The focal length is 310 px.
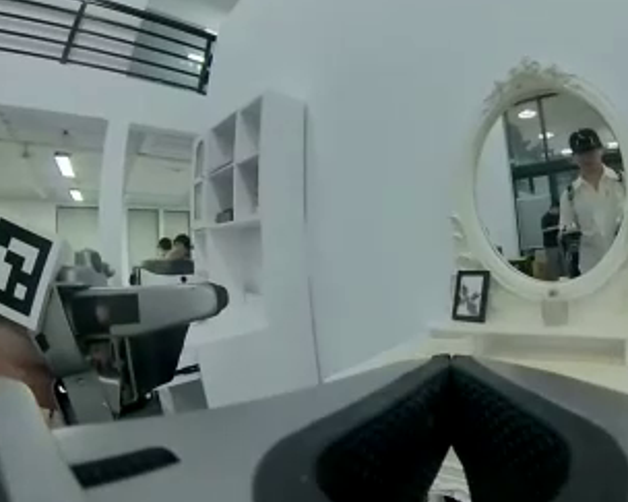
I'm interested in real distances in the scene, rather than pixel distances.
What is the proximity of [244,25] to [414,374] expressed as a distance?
11.770 ft

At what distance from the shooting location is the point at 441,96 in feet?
3.261

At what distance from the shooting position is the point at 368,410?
0.261 feet

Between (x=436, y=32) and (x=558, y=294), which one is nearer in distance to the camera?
(x=558, y=294)

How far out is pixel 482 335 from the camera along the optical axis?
77.1 centimetres

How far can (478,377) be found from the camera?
0.083 metres

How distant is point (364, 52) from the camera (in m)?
1.354

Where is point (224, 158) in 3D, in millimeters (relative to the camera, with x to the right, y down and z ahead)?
(-604, -581, 2104)

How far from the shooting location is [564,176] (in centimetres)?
65.5

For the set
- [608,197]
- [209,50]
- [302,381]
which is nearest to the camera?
[608,197]

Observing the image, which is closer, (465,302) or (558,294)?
(558,294)

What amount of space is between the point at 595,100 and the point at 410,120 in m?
0.712

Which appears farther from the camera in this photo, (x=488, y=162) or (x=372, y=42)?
(x=372, y=42)

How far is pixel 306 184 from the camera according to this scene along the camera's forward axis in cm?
175.1

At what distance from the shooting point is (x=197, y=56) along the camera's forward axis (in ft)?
12.636

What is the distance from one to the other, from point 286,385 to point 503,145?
150.4 cm

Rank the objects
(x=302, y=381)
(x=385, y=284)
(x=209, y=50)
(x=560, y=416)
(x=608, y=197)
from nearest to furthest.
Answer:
(x=560, y=416), (x=608, y=197), (x=385, y=284), (x=302, y=381), (x=209, y=50)

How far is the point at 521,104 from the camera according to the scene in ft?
2.407

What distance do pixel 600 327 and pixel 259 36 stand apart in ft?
9.976

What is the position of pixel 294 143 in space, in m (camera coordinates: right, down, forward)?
(-0.128, -0.578, 1.727)

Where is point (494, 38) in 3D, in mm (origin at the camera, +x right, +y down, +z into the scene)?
(549, -729, 779)

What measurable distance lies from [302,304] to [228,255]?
618 mm

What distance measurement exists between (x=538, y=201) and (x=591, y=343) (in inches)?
17.32
